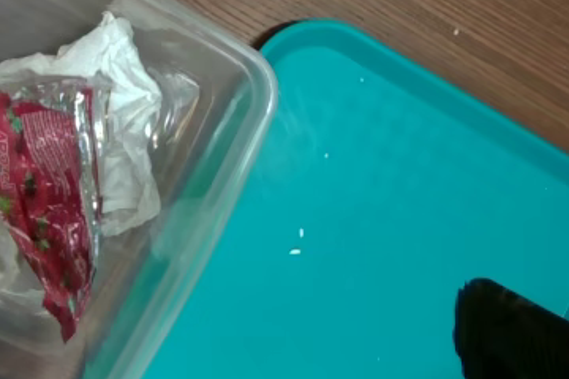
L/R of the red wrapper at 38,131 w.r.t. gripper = left
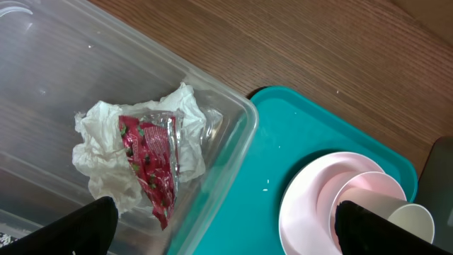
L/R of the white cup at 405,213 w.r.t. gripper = right
